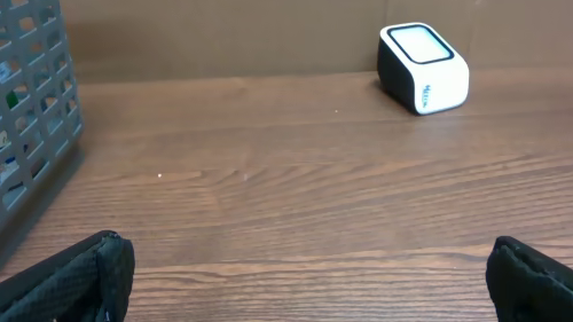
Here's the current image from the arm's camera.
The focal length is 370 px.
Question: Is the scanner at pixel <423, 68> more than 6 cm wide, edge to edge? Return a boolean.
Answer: true

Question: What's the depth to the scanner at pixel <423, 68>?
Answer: 47.9 cm

